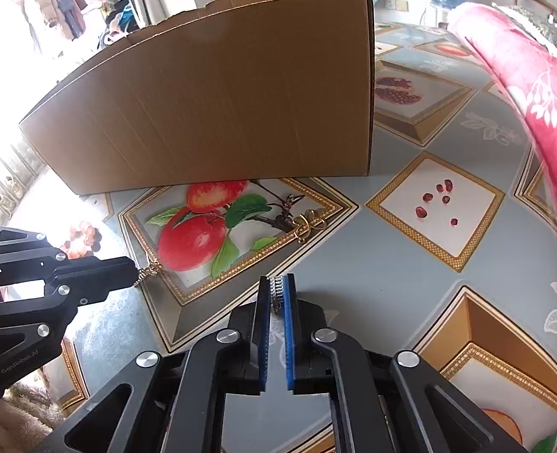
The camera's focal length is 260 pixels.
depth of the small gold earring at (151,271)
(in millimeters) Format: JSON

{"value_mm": 151}

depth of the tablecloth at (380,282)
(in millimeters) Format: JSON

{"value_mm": 118}

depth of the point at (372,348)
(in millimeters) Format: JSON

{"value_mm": 102}

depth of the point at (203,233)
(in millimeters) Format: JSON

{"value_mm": 159}

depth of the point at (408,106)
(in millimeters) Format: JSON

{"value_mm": 190}

